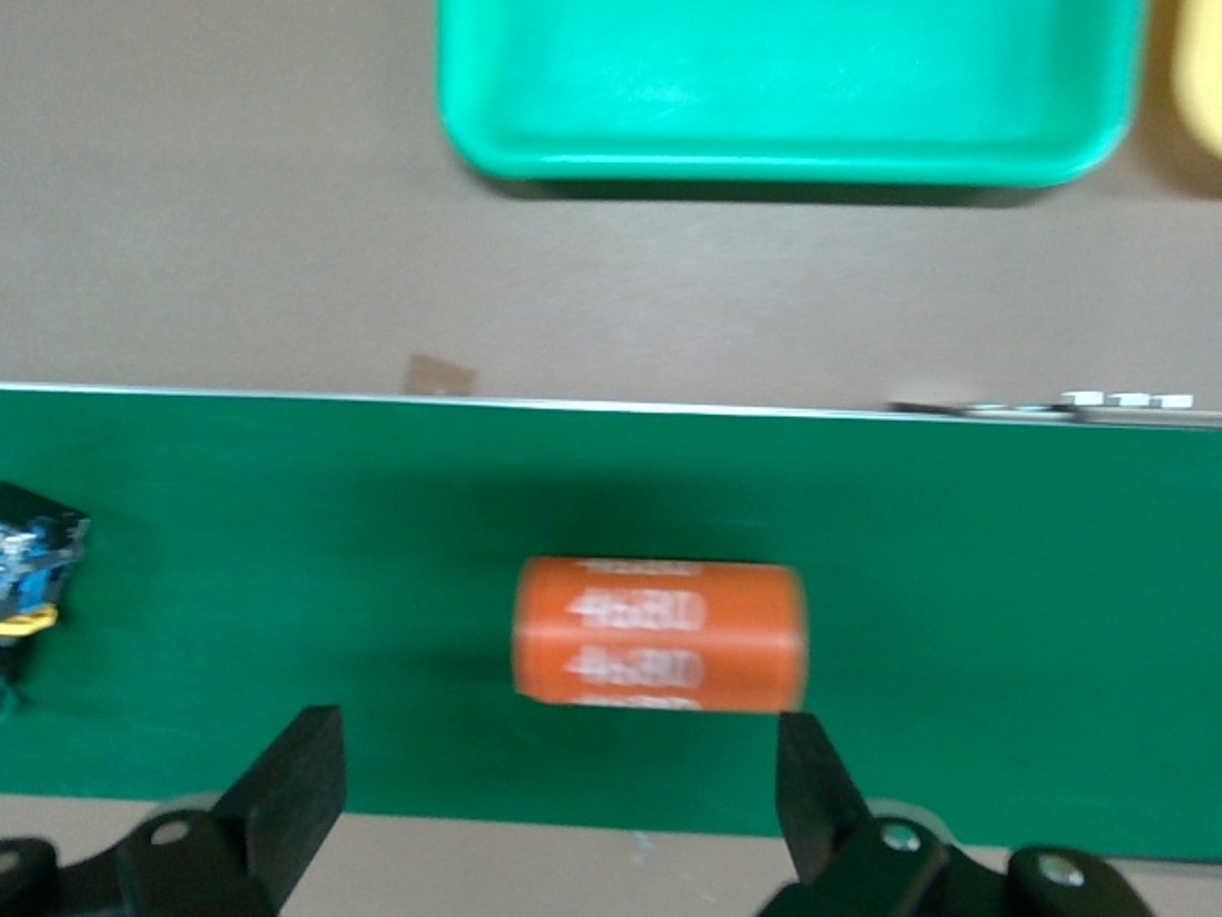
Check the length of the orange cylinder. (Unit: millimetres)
78 millimetres
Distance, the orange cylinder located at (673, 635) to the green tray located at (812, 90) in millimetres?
222 millimetres
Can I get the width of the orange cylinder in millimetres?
40 millimetres
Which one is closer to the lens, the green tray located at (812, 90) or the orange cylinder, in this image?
the orange cylinder
